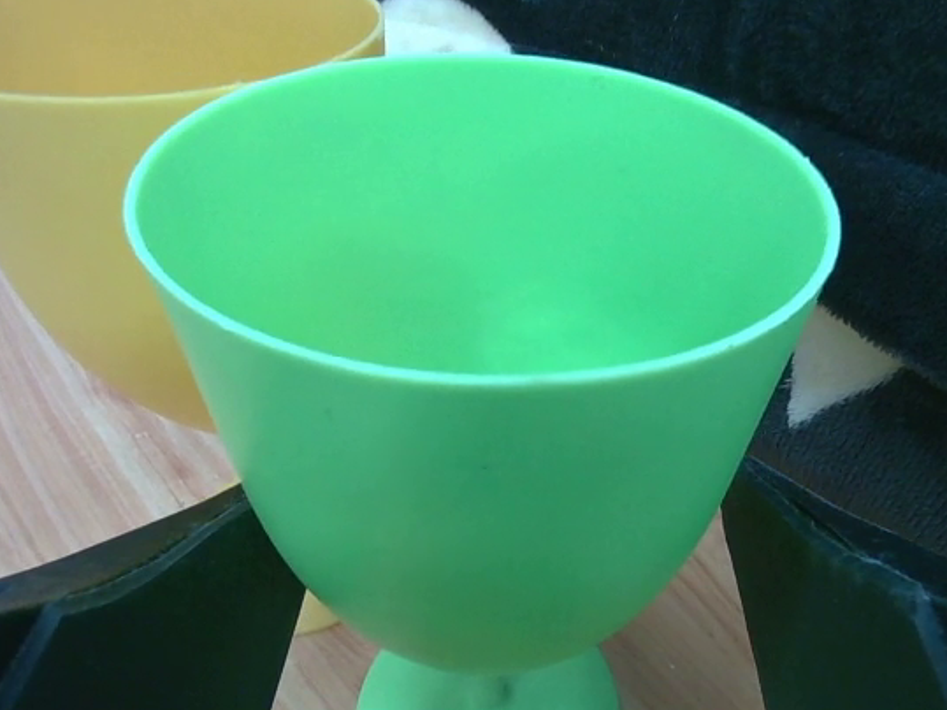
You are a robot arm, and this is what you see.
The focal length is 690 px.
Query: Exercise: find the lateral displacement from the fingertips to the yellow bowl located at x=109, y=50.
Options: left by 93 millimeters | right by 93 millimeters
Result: left by 93 millimeters
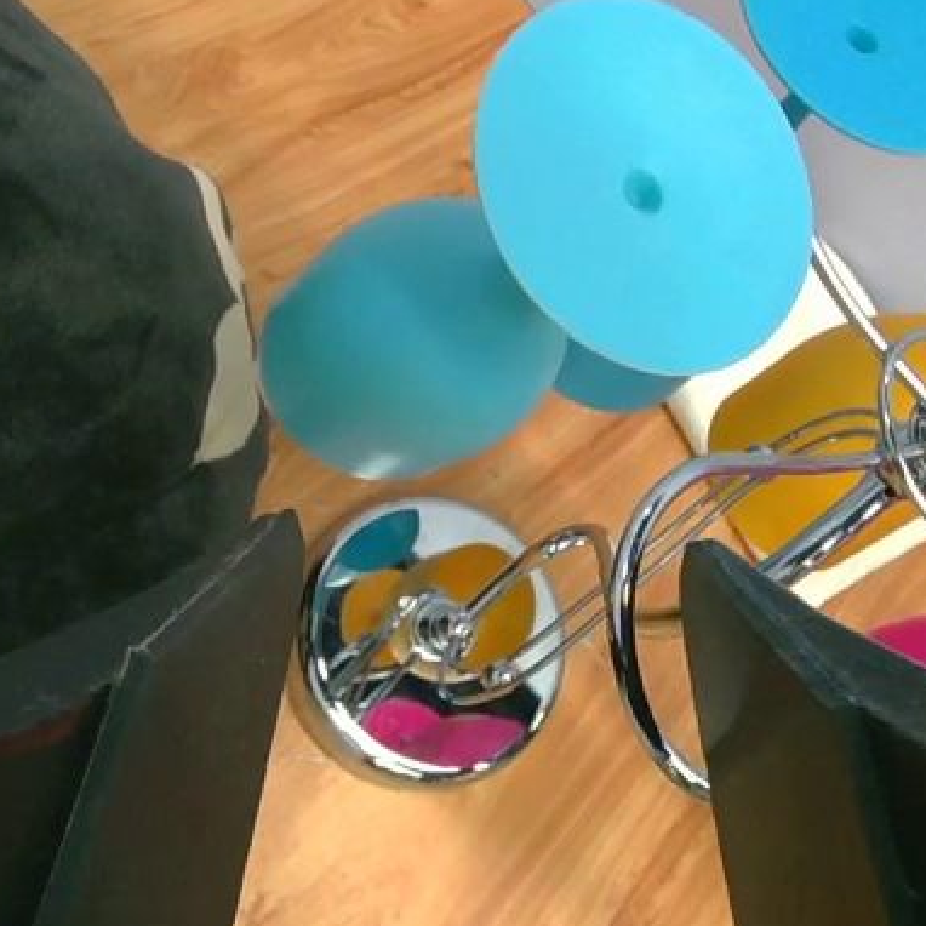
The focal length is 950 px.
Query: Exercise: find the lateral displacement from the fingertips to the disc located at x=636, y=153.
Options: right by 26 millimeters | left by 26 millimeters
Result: right by 26 millimeters
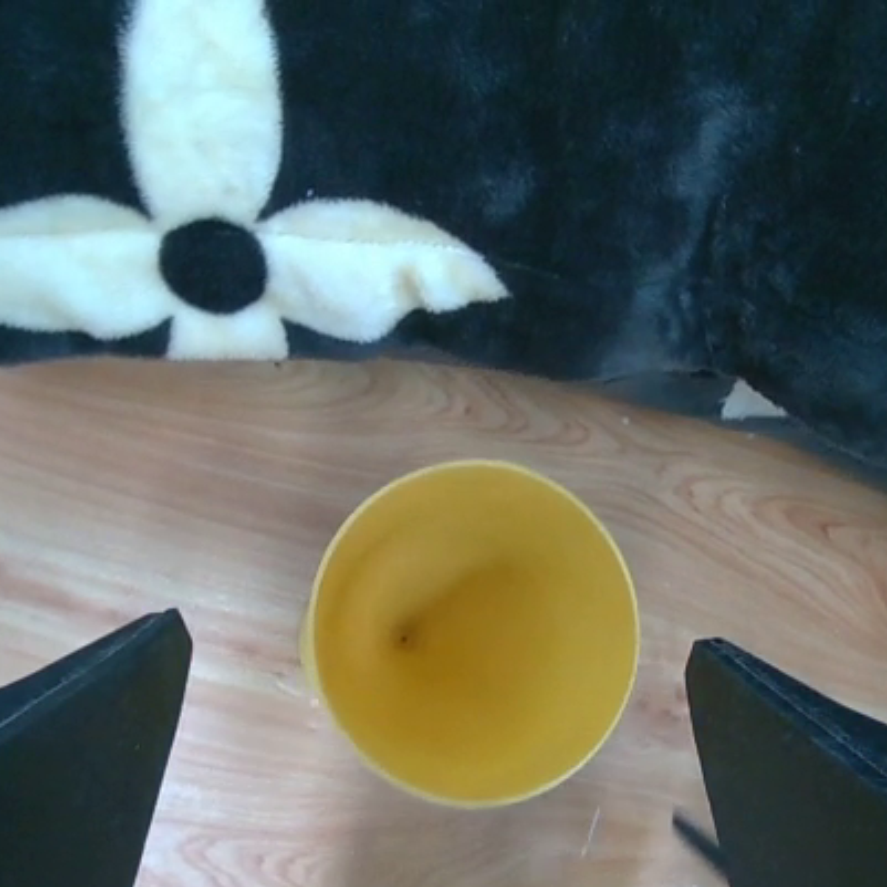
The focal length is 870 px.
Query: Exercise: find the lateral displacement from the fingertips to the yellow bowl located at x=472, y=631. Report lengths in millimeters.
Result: right by 10 millimeters
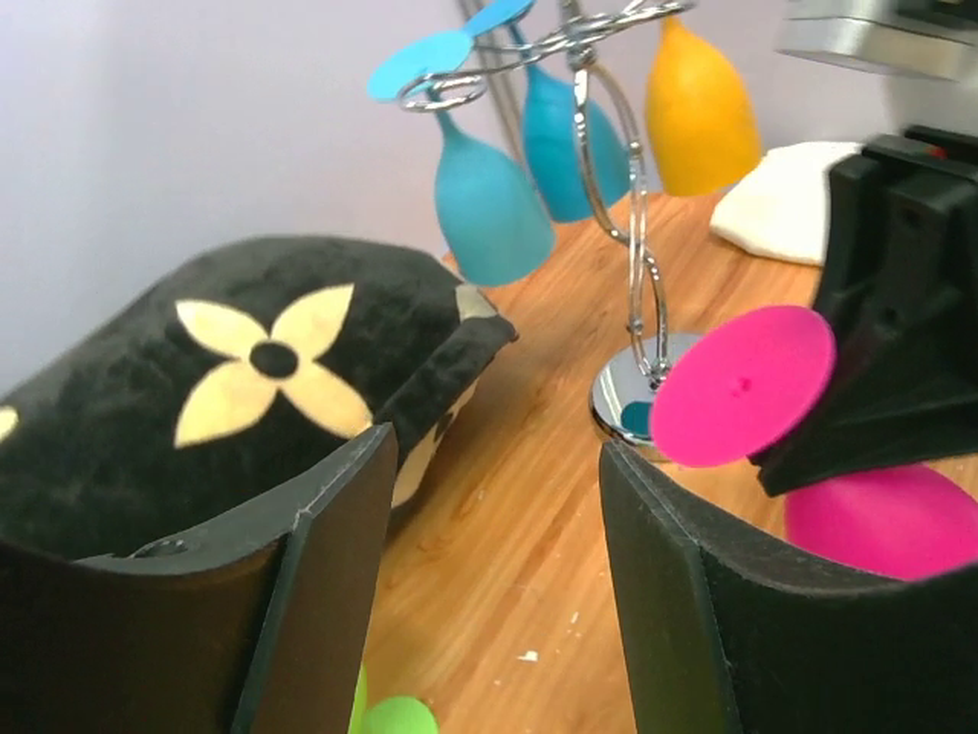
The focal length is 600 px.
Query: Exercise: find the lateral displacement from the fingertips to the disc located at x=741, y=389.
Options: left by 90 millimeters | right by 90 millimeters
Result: right by 90 millimeters
